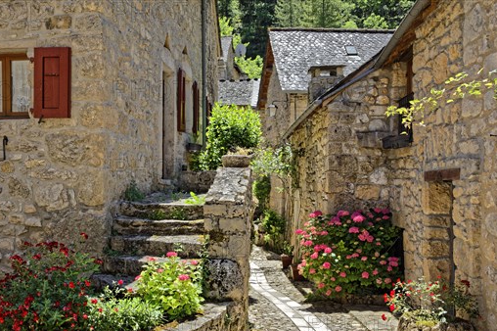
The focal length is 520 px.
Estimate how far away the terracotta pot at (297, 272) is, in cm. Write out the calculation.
Edge pixels: (293, 263), (298, 280)
Physical span ≈ 34.5 cm
Span in pixels = √((298 − 293)² + (280 − 263)²) = 18 px
Distance = focal length × physical span ÷ span in pixels = 520 × 34.5 ÷ 18 = 996.7 cm
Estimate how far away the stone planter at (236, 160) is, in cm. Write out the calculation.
Edge pixels: (221, 161), (251, 161)
Physical span ≈ 36.4 cm
Span in pixels = 251 − 221 = 30 px
Distance = focal length × physical span ÷ span in pixels = 520 × 36.4 ÷ 30 = 630.9 cm
